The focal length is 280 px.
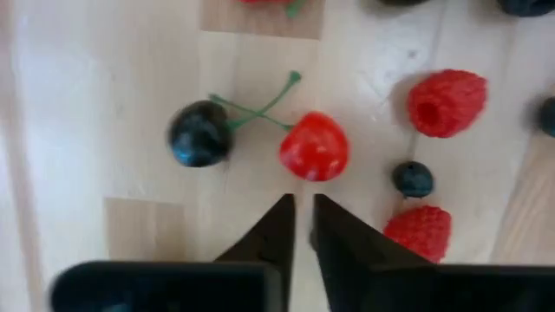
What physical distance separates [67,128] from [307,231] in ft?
0.368

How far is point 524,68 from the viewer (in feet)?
0.339

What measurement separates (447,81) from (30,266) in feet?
0.650

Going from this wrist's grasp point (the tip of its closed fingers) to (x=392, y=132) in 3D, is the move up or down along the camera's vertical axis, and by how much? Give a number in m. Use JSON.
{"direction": "up", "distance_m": 0.029}

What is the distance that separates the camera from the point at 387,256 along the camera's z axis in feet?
0.200

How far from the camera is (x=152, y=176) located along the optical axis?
0.122 m

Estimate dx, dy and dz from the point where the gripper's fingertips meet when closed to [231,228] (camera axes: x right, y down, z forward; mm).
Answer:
(-32, 13, 17)

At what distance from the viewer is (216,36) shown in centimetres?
10.7

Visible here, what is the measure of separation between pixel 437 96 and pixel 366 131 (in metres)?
0.028

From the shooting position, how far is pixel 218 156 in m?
0.103

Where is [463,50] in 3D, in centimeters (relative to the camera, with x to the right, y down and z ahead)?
(6.8, -3.9, 10.3)

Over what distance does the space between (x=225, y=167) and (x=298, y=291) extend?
0.069m

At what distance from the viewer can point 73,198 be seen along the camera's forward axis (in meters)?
0.127

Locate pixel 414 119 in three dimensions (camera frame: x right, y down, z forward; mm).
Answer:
(48, -14, 100)

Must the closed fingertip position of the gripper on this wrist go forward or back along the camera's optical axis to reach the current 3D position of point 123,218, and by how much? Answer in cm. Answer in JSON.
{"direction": "forward", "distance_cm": 1.9}

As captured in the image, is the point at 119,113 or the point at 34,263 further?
the point at 34,263

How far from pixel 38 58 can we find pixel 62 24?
0.058ft

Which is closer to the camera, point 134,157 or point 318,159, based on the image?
point 318,159

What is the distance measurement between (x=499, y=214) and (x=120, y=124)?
16.4cm

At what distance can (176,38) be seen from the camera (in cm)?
10.7

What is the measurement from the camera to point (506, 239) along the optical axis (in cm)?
12.1

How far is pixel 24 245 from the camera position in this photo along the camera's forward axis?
5.29 inches

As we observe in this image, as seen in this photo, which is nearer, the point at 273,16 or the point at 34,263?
the point at 273,16

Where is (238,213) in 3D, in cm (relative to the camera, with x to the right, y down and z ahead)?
(-1.8, 2.5, 12.4)

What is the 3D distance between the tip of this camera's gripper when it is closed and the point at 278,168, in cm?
1.9
